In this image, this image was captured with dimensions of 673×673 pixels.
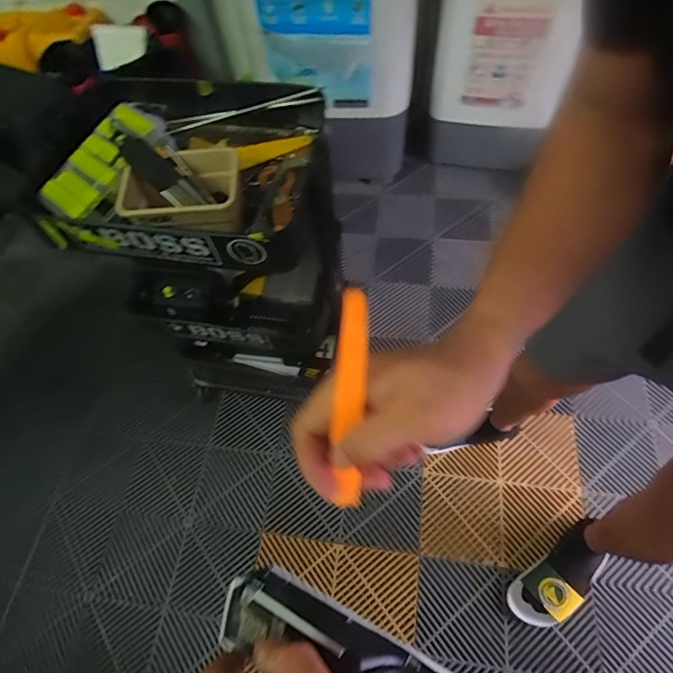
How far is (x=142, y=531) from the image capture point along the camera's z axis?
3.628 feet

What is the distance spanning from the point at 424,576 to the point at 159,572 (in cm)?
64.7

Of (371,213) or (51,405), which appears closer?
(51,405)

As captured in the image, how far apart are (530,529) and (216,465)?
2.714ft

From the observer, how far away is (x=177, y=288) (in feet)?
2.756

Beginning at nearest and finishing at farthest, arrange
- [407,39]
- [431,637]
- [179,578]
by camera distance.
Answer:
1. [431,637]
2. [179,578]
3. [407,39]

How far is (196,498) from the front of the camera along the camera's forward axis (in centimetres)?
114.1

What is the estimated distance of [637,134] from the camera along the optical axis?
0.933ft

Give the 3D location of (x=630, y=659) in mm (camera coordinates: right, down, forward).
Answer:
(627, 691, 919)

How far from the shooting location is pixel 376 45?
1121mm

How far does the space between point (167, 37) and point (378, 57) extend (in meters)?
0.853

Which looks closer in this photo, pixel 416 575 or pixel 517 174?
pixel 416 575

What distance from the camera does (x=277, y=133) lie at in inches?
29.09

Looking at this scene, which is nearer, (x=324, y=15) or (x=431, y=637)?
(x=431, y=637)

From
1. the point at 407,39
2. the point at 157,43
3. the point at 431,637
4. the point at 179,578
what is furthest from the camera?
the point at 157,43

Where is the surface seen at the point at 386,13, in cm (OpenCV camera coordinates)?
(12.4, -80.4, 107.1)

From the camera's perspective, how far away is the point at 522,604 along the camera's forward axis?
97.1 centimetres

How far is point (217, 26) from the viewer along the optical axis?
1426 millimetres

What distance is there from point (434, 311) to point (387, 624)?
84.9 centimetres

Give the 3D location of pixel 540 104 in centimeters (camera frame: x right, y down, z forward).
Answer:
(60.7, -69.2, 128.2)

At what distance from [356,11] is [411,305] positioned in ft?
2.633

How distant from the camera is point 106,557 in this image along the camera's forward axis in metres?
1.084

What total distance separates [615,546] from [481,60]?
128.0 centimetres
